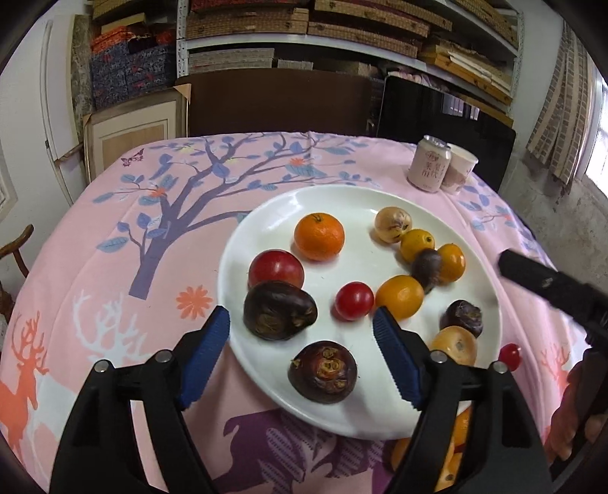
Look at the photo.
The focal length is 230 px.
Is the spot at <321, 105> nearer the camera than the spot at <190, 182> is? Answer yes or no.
no
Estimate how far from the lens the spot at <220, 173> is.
Somewhere near 13.0 inches.
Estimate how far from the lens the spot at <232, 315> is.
Roughly 5.7 inches.
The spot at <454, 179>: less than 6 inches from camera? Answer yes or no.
no
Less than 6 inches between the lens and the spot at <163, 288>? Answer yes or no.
no
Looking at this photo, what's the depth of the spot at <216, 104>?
32.9 inches, roughly.
